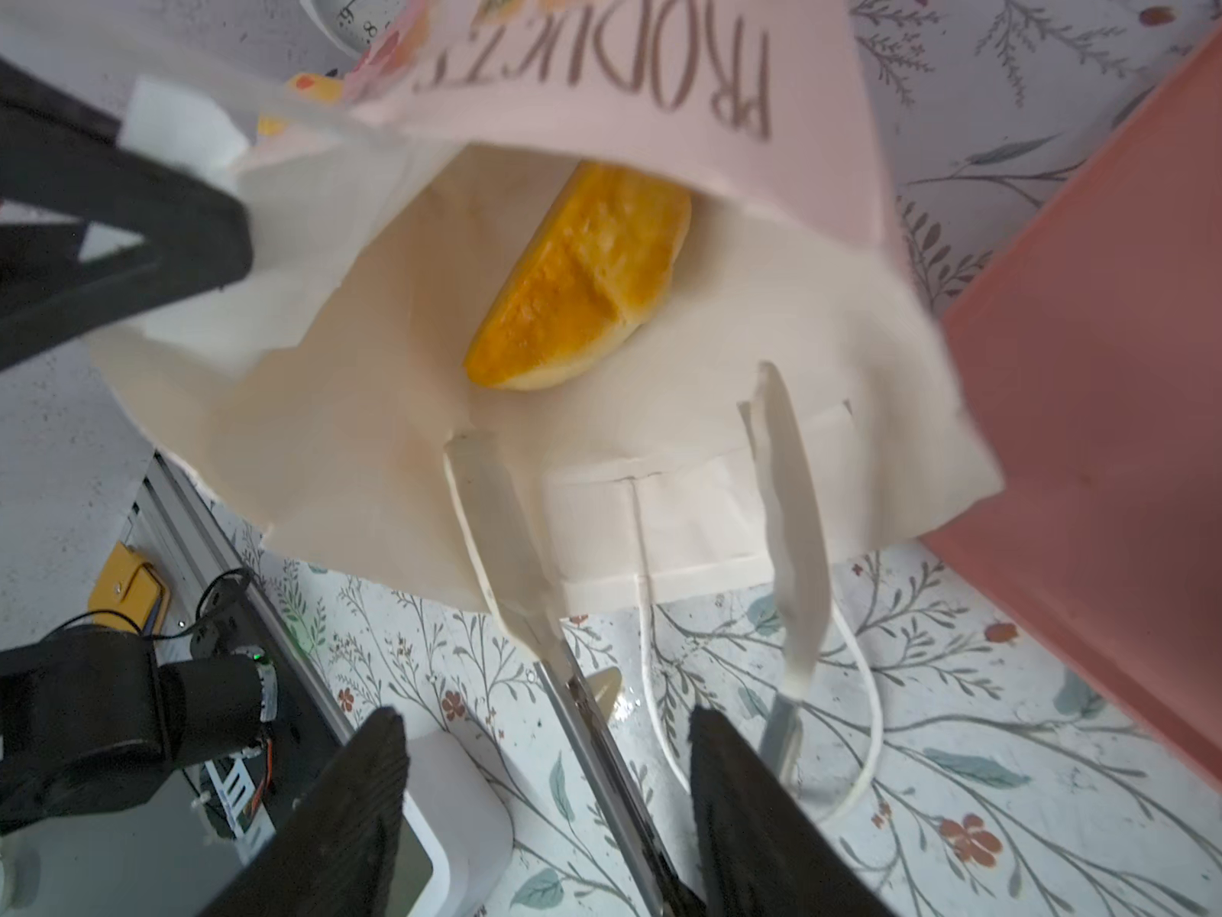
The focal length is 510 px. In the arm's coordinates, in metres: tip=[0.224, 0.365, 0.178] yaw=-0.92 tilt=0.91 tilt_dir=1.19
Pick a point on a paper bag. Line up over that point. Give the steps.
Paper bag: at (713, 93)
Where the gripper would land: (745, 658)
Offset right in the picture ≈ 0.047 m (measured in the arm's xy plane; from this camera angle, the point appears left of the landing spot)
Offset up in the picture ≈ 0.086 m
Picture right, in the arm's axes = (cos(yaw), sin(yaw)) = (cos(-0.92), sin(-0.92)) = (0.606, -0.796)
Picture up, in the arm's axes = (-sin(yaw), cos(yaw)) = (0.796, 0.606)
Move = offset right × picture right + offset up × picture up = 0.047 × (0.606, -0.796) + 0.086 × (0.796, 0.606) = (0.097, 0.015) m
Goal = tip + move = (0.224, 0.365) + (0.097, 0.015) = (0.321, 0.380) m
Distance to move = √(0.097² + 0.015²) = 0.098 m
Lined up already (within 0.02 m)? 0.098 ≥ 0.02, so no
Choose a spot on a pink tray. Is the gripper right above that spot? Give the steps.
Pink tray: at (1120, 332)
Where the gripper would land: (745, 658)
Offset right in the picture ≈ 0.138 m
Offset up in the picture ≈ 0.106 m
Picture right, in the arm's axes = (cos(yaw), sin(yaw)) = (cos(-0.92), sin(-0.92)) = (0.606, -0.796)
Picture up, in the arm's axes = (-sin(yaw), cos(yaw)) = (0.796, 0.606)
Move = offset right × picture right + offset up × picture up = 0.138 × (0.606, -0.796) + 0.106 × (0.796, 0.606) = (0.168, -0.046) m
Goal = tip + move = (0.224, 0.365) + (0.168, -0.046) = (0.392, 0.319) m
Distance to move = √(0.168² + (-0.046)²) = 0.174 m
Lined up (within 0.02 m)? 0.174 ≥ 0.02, so no
